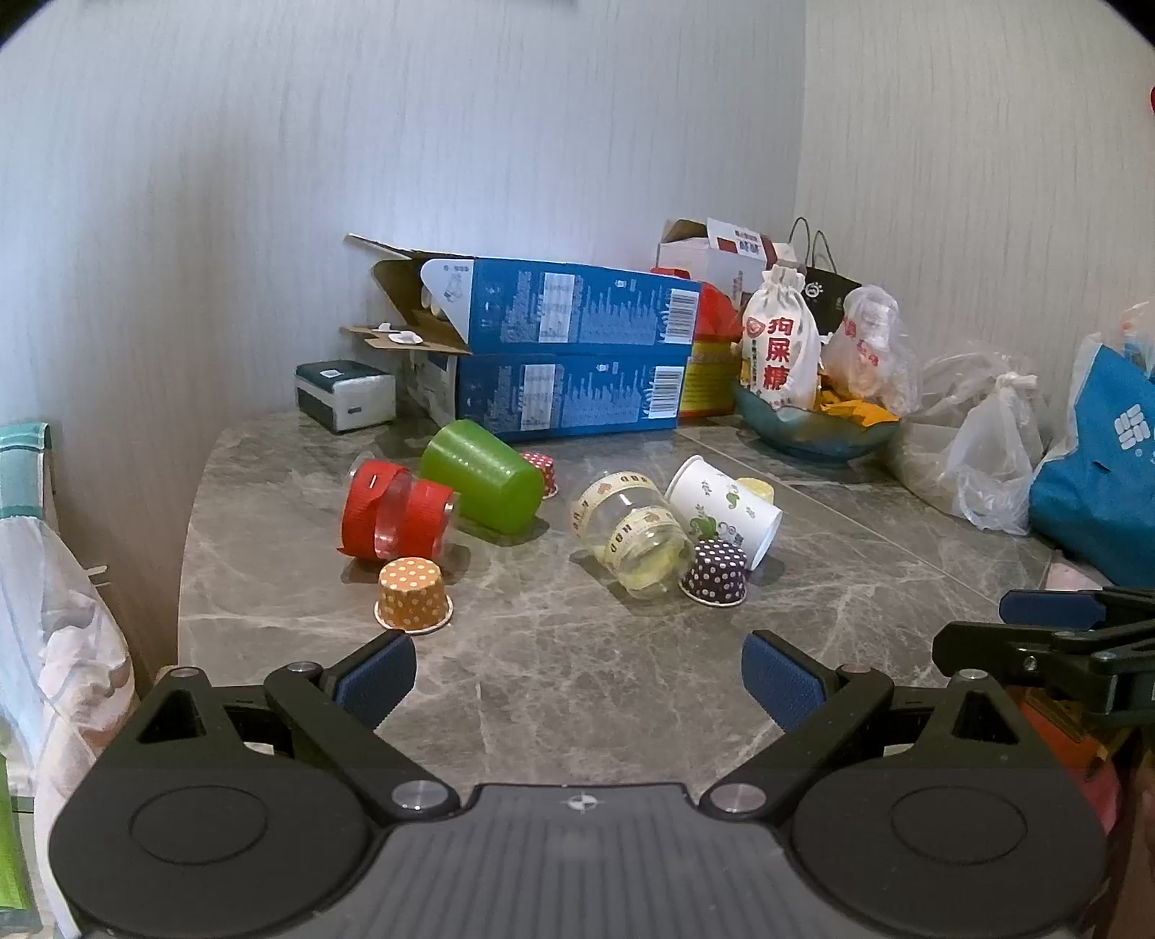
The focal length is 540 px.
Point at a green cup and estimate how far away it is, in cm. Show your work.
Location: (499, 487)
Endpoints: (433, 437), (531, 518)
Size in the image = √((531 - 433)² + (518 - 437)²) = 127 px
Real size ≈ 9.8 cm
Distance from the camera = focal length × real size / size in the image = 540 × 9.8 / 127 = 41.7 cm
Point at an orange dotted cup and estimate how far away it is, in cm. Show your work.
Location: (415, 604)
Endpoints: (379, 591), (450, 600)
Size in the image = √((450 - 379)² + (600 - 591)²) = 72 px
Real size ≈ 4.1 cm
Distance from the camera = focal length × real size / size in the image = 540 × 4.1 / 72 = 30.8 cm
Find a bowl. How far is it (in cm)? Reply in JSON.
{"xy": [808, 435], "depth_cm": 59.6}
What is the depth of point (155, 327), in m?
0.505
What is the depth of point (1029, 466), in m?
0.483
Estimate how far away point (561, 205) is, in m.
0.745
